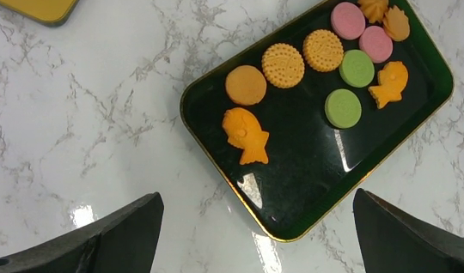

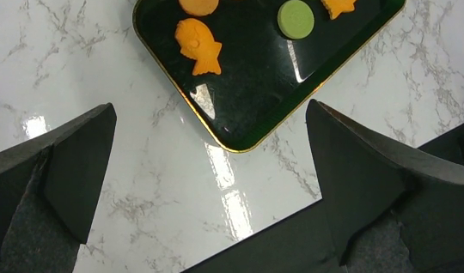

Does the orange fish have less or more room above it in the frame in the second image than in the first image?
less
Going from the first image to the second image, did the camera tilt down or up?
down
